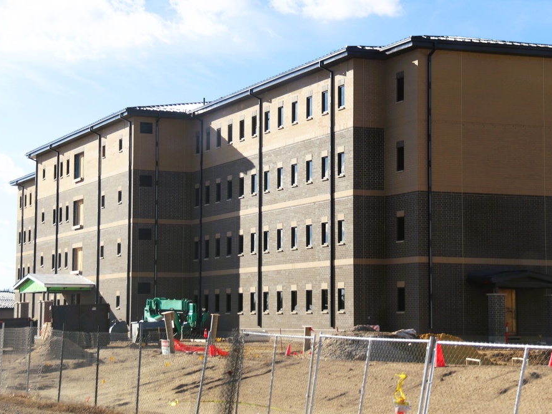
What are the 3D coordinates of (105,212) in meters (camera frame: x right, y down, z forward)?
(-12.15, 0.38, 67.98)

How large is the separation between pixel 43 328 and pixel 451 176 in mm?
25548

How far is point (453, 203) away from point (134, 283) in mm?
25578

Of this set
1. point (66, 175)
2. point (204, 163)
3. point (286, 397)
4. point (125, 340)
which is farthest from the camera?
point (66, 175)

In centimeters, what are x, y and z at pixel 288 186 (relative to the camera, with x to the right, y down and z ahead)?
(70, -114, 5356)

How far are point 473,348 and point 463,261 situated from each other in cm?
1302

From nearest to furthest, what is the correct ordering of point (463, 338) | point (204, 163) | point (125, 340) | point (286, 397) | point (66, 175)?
point (286, 397) → point (463, 338) → point (125, 340) → point (204, 163) → point (66, 175)

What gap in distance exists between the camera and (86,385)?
99.3 ft

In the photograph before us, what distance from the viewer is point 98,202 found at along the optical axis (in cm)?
6918

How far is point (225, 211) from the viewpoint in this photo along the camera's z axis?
198 feet

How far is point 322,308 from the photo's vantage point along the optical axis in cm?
4986

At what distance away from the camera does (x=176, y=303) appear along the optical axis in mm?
56022

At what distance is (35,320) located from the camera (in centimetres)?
6997

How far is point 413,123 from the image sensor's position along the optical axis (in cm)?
4622

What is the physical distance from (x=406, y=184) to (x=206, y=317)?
17374 millimetres

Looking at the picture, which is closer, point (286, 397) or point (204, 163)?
point (286, 397)

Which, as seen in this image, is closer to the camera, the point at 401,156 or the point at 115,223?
the point at 401,156

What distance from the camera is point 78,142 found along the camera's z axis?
73.5 meters

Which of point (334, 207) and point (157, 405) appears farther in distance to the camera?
point (334, 207)

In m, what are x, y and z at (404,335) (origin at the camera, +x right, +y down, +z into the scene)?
(5.03, 5.02, 37.36)

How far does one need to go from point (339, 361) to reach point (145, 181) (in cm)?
3765

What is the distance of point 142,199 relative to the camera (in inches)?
2519

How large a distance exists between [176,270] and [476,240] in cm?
2450
